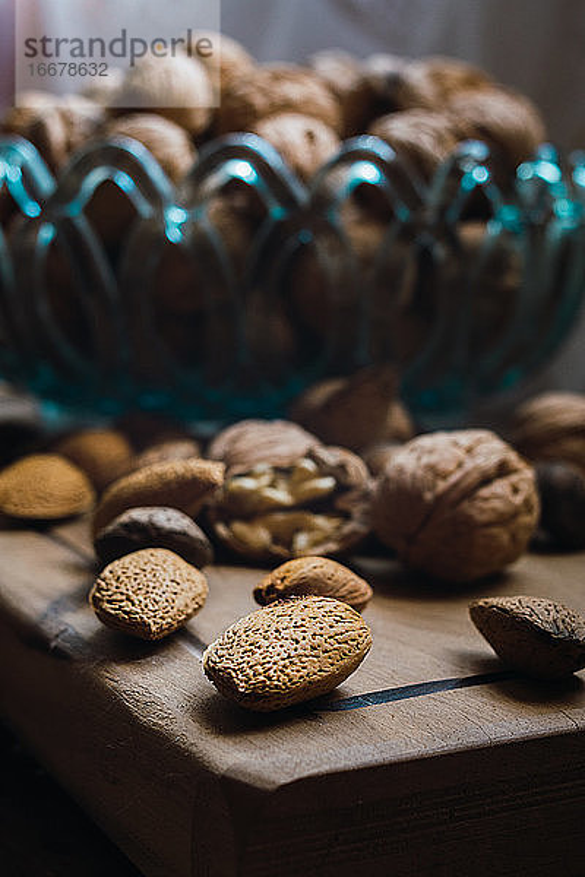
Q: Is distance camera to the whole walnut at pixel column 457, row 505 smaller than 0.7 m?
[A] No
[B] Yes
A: [B]
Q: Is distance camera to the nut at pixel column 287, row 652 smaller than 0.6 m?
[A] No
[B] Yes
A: [B]
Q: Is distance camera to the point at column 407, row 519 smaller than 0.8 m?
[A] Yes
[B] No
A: [A]
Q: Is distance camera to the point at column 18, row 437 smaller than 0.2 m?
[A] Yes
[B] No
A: [B]
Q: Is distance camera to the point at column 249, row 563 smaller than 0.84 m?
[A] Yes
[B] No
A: [A]
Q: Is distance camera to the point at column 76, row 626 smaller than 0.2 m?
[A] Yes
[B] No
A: [B]
